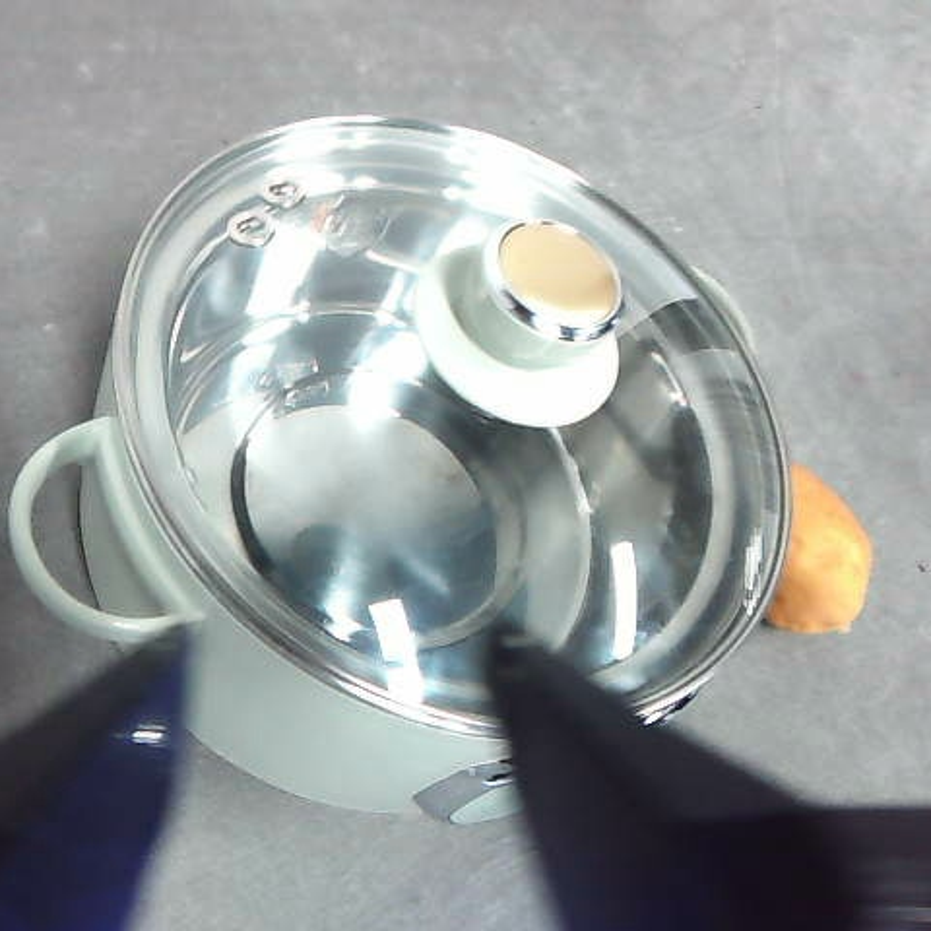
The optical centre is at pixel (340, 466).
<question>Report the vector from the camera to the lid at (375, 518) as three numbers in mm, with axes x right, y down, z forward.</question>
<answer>(15, 23, 394)</answer>
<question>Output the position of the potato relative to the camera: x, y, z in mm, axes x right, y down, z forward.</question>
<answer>(233, 63, 431)</answer>
